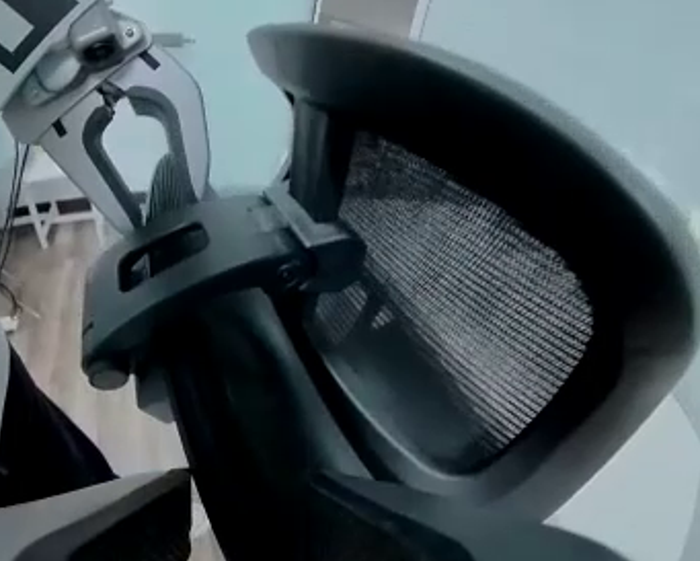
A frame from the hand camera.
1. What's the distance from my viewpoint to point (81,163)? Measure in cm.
14.4 centimetres
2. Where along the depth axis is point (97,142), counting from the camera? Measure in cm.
15.4 centimetres
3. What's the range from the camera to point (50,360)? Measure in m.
0.721 metres
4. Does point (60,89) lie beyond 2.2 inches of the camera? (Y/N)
Y
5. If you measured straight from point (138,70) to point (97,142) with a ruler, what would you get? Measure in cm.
5.6 centimetres
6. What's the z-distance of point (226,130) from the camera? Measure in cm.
158.4 centimetres
